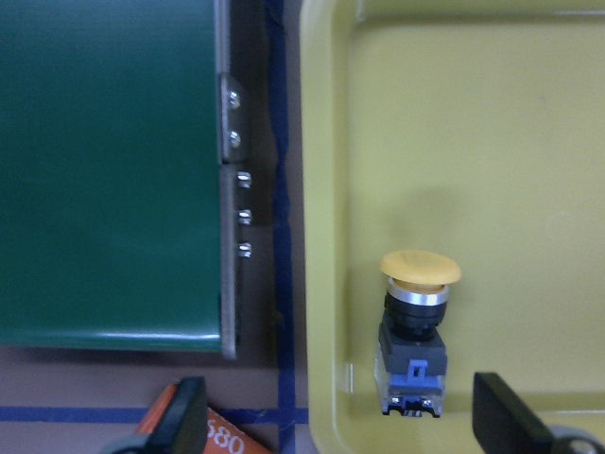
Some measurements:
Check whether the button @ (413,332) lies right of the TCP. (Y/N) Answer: Y
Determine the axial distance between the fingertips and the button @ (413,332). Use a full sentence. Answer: The remaining forward travel before the fingers are even with the button @ (413,332) is 2.1 inches.
